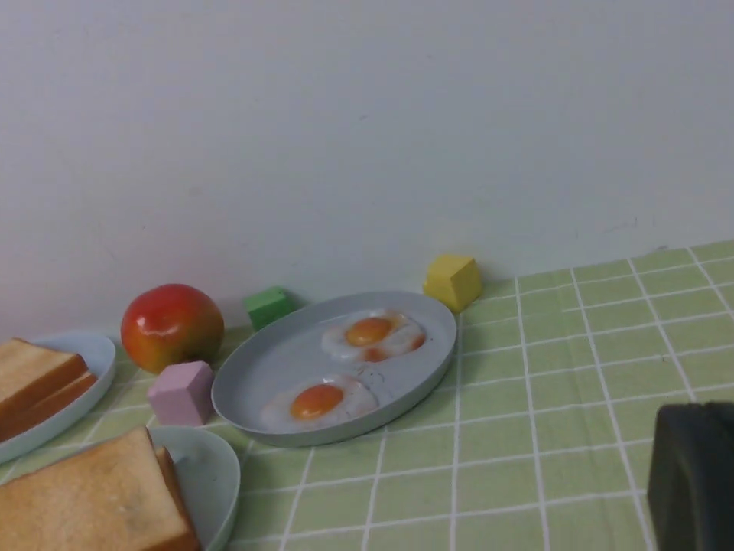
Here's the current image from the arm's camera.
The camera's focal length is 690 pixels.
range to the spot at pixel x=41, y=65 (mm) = 576
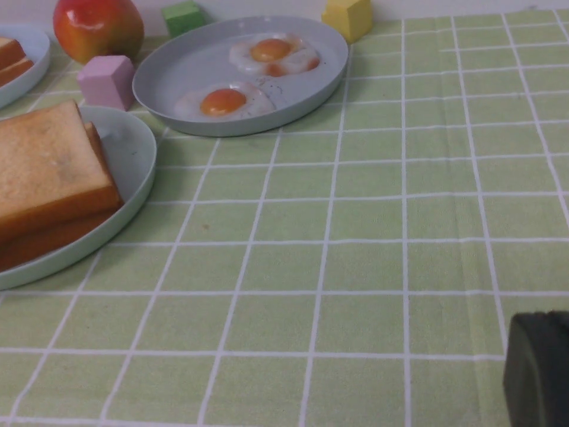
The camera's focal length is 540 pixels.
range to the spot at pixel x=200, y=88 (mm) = 490
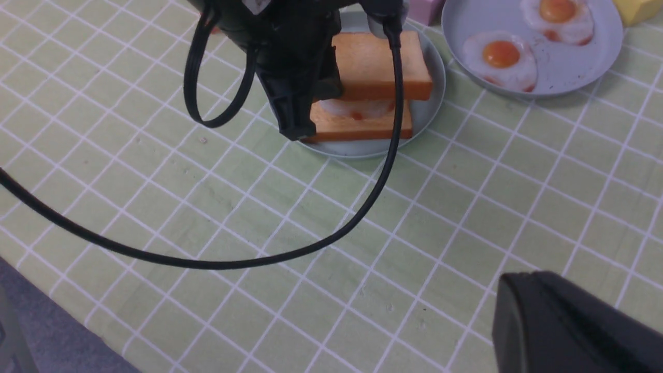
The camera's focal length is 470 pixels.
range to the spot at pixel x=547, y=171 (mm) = 457
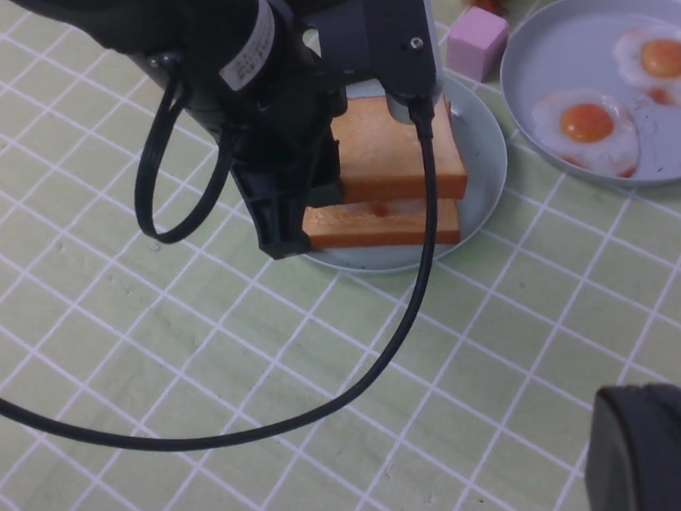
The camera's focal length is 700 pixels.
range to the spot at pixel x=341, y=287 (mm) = 487
